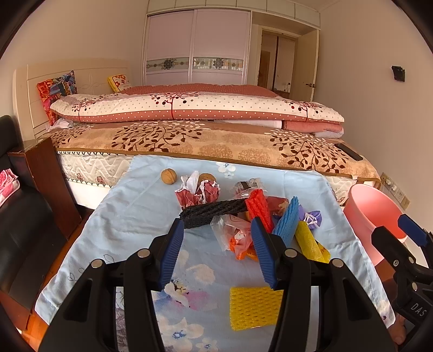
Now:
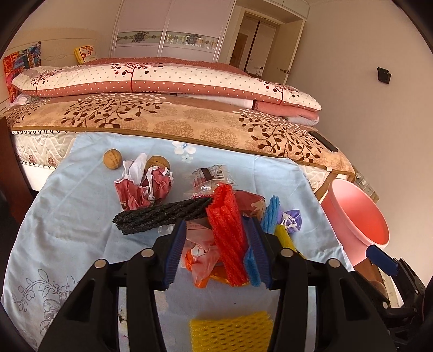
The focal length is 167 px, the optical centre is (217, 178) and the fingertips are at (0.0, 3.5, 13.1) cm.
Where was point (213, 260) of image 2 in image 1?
[249, 242]
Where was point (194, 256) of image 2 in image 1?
[237, 239]
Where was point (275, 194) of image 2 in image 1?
[296, 196]
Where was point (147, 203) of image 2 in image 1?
[202, 206]
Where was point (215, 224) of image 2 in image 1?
[250, 218]
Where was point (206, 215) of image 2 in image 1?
[245, 210]
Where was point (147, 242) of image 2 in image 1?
[201, 234]
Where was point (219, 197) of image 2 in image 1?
[253, 199]
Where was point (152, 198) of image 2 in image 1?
[205, 202]
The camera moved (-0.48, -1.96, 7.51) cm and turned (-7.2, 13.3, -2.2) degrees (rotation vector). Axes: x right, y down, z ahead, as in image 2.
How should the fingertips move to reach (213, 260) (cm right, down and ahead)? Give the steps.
Match in image 1: (249, 242)
Lens distortion: small
Corrected for the turn = (249, 242) rotated by (7.2, -13.3, 2.2) degrees = (207, 218)
Disparity in y = 218 - 260 = -42 px
Pixels from centre = 218 - 178 = 40 px
Depth = (focal length × move down - pixels from centre × move ahead) / disparity = (167 × (-1.96) - 40 × 7.51) / (-42) = (-327.32 - 300.4) / (-42) = -627.72 / (-42) = 14.9 cm
Right of the camera ≈ -0.3 cm
Down from the camera ≈ 7.9 cm
Offset = (right, down, depth) - fingertips = (-0.3, 7.9, 14.9) - (0.0, 3.5, 13.1) = (-0.3, 4.4, 1.8) cm
Between the fingers? no
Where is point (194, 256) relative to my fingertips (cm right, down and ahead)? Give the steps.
Match in image 1: (237, 239)
Lens distortion: small
Corrected for the turn = (237, 239) rotated by (7.2, -13.3, 2.2) degrees = (196, 216)
Disparity in y = 216 - 256 = -40 px
Pixels from centre = 216 - 178 = 38 px
Depth = (focal length × move down - pixels from centre × move ahead) / disparity = (167 × (-1.96) - 38 × 7.51) / (-40) = (-327.32 - 285.38) / (-40) = -612.7 / (-40) = 15.3 cm
Right of the camera ≈ -2.2 cm
Down from the camera ≈ 7.7 cm
Offset = (right, down, depth) - fingertips = (-2.2, 7.7, 15.3) - (0.0, 3.5, 13.1) = (-2.2, 4.2, 2.2) cm
Between the fingers? no
